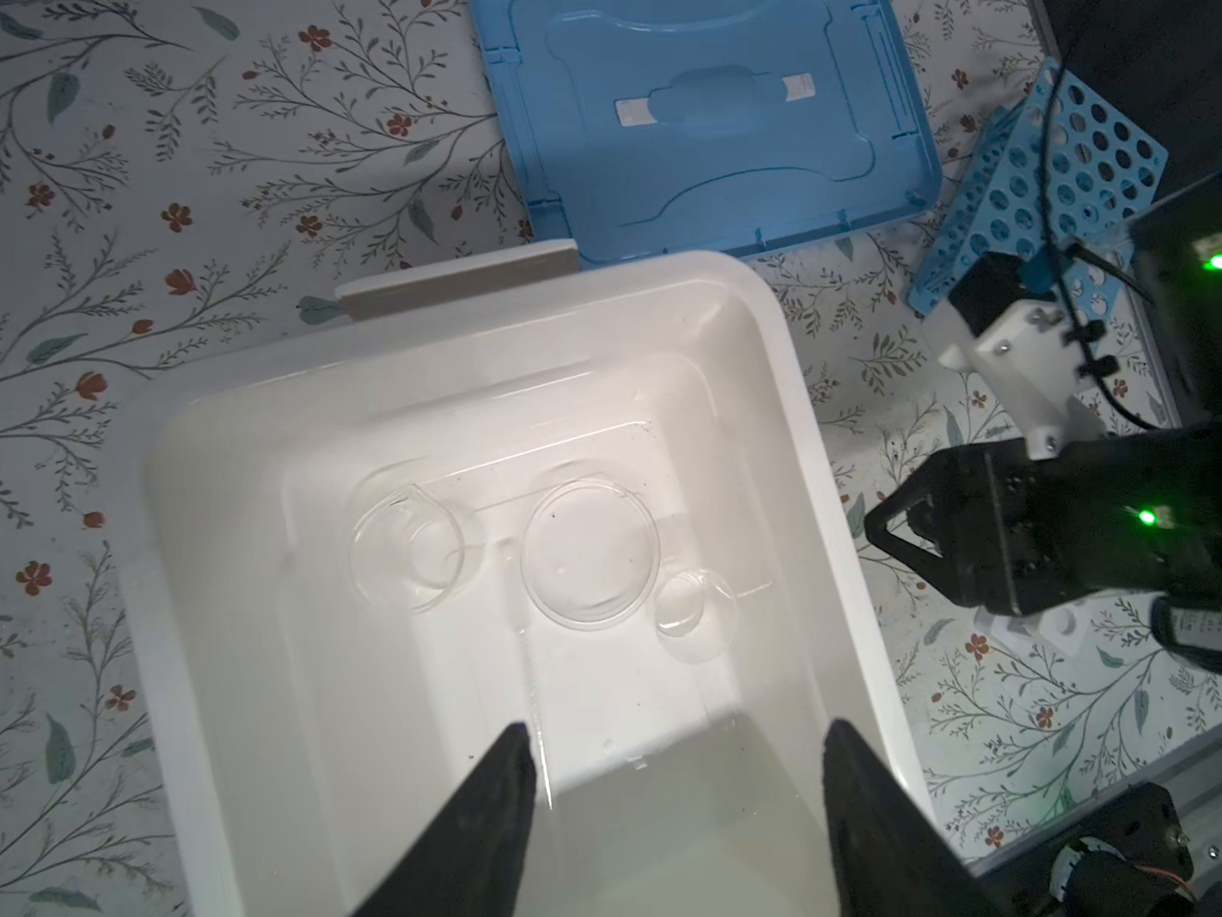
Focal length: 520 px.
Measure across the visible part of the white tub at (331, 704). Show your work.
Real span ≈ 23.6 cm
Edge pixels: (153, 716), (856, 560)
Span in the image = √((856 - 153)² + (716 - 560)²) = 720 px
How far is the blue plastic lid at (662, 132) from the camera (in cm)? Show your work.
Real span ≈ 34.4 cm
Edge pixels: (503, 132), (929, 132)
Span in the image = 929 - 503 = 426 px
Depth = focal length × real span / span in the image = 520 × 34.4 / 426 = 42.0 cm
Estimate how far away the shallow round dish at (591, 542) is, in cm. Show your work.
Real span ≈ 9.2 cm
Edge pixels: (522, 554), (658, 554)
Span in the image = 658 - 522 = 136 px
Depth = focal length × real span / span in the image = 520 × 9.2 / 136 = 35.2 cm
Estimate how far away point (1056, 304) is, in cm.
22.4
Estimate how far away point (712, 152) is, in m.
0.396
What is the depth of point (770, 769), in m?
0.344
